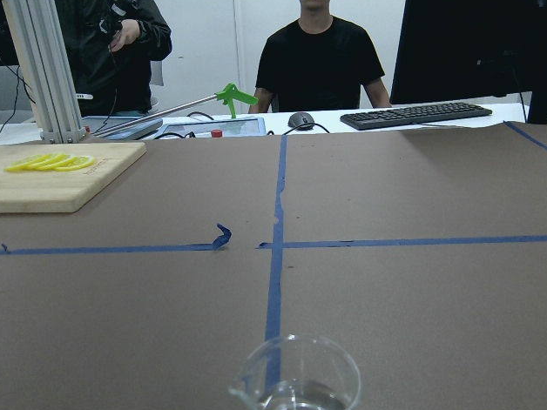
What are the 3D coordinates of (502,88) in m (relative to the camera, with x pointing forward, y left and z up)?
(0.828, -0.473, 0.242)

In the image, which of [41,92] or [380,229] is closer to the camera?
[380,229]

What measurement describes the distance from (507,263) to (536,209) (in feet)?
0.421

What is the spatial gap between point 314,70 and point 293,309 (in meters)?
1.581

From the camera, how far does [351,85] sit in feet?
5.805

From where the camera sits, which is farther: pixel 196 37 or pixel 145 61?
pixel 196 37

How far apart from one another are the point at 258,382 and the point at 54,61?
2.172 ft

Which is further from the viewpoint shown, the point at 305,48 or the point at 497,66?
the point at 305,48

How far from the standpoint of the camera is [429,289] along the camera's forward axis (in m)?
0.312

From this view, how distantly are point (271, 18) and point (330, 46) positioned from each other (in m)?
0.869

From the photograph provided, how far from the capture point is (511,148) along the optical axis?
2.032ft

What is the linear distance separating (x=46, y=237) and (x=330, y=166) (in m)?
0.365

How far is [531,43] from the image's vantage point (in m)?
0.794

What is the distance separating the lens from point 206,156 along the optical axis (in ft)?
2.129

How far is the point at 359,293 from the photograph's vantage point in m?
0.312

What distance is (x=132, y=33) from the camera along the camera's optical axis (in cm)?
146.1

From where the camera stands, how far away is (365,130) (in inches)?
45.38

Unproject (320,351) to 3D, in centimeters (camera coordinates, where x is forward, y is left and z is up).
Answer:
(26.0, -3.1, -9.4)

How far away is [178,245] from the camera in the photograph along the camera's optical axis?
39.1cm

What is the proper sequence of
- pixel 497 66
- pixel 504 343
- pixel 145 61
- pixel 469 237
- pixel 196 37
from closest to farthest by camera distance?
pixel 504 343
pixel 469 237
pixel 497 66
pixel 145 61
pixel 196 37

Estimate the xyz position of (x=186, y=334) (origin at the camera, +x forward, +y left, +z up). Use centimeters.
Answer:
(27.9, 6.0, -9.0)

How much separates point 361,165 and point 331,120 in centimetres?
73.5

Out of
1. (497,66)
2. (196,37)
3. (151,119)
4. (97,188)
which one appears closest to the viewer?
(97,188)
